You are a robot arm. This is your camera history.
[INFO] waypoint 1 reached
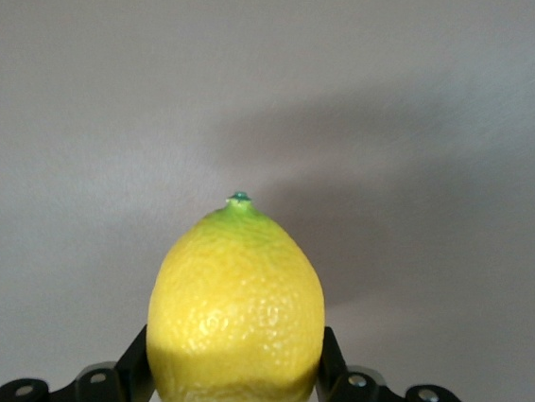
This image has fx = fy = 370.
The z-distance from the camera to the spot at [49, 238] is 22.1 cm.
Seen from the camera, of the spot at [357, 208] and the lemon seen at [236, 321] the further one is the spot at [357, 208].
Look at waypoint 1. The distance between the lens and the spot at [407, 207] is 22.3 cm.
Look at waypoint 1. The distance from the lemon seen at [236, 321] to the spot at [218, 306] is 0.7 cm.
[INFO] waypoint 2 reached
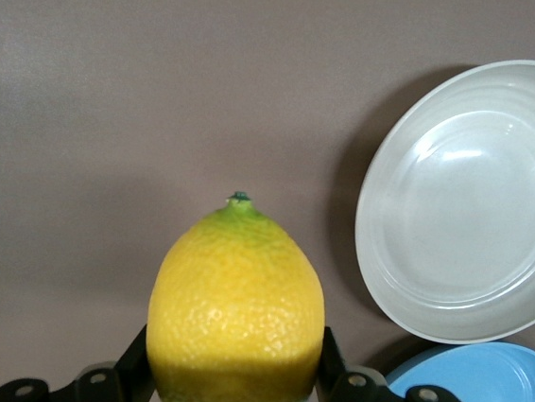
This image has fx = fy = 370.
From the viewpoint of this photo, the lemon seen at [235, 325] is 10.6 cm away.
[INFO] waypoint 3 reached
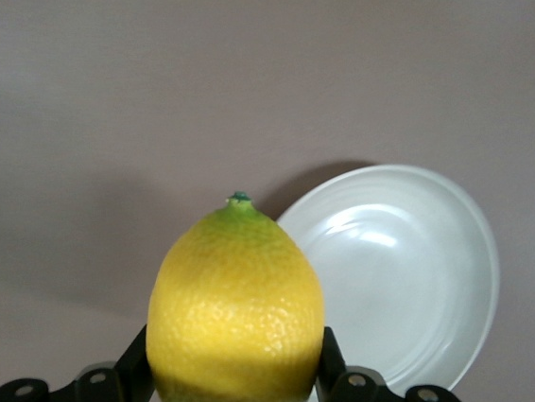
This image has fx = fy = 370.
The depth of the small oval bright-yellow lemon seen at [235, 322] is 10.6 cm.
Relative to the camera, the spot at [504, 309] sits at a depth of 31.7 cm.
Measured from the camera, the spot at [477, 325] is 29.1 cm away.
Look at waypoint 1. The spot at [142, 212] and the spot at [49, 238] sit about 6.1 cm from each other.
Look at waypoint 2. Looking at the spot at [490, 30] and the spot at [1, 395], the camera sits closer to the spot at [1, 395].
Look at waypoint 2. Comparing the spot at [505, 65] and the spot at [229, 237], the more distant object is the spot at [505, 65].
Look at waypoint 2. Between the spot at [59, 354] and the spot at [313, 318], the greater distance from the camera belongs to the spot at [59, 354].
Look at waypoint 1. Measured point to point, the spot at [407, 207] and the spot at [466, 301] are 7.4 cm apart.
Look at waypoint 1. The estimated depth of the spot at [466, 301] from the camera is 23.2 cm.
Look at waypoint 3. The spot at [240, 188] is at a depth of 24.6 cm.
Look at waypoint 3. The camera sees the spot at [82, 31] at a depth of 21.1 cm.
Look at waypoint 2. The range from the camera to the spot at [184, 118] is 23.1 cm.
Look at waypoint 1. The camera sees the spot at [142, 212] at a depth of 22.0 cm.
